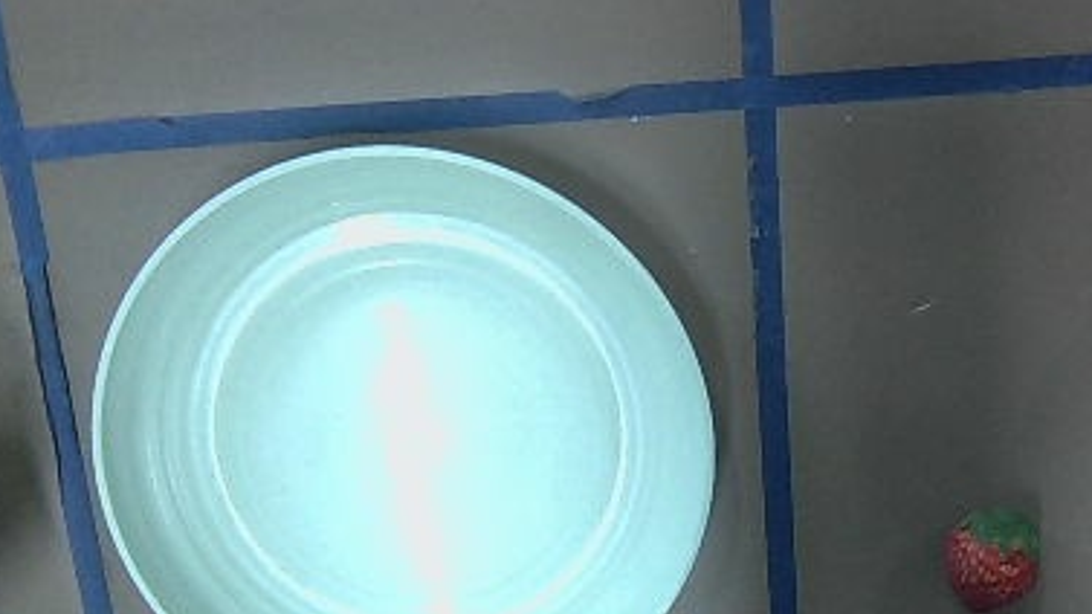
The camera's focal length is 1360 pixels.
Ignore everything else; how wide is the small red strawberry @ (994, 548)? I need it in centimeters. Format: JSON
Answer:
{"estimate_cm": 3.0}
